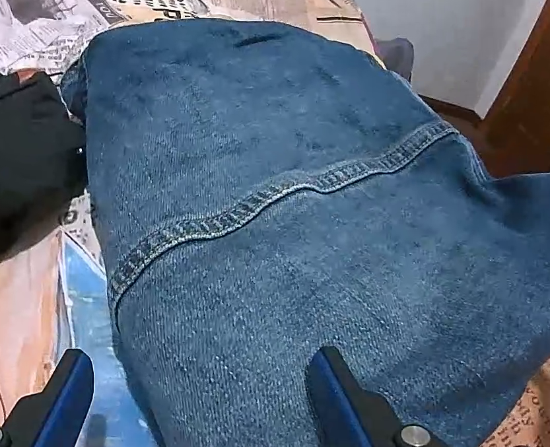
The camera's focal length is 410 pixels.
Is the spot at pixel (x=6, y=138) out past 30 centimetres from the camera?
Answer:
no
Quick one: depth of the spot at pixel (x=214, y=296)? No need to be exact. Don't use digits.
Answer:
fourteen centimetres
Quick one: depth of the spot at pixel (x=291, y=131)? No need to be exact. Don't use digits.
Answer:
twenty centimetres
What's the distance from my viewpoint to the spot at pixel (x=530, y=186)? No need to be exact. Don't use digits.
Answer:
nineteen centimetres
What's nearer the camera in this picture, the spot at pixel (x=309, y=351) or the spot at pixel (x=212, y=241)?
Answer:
the spot at pixel (x=309, y=351)
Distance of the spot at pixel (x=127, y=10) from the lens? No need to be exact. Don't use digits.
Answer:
forty-eight centimetres
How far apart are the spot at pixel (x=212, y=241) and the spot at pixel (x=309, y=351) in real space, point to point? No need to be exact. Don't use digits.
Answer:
five centimetres
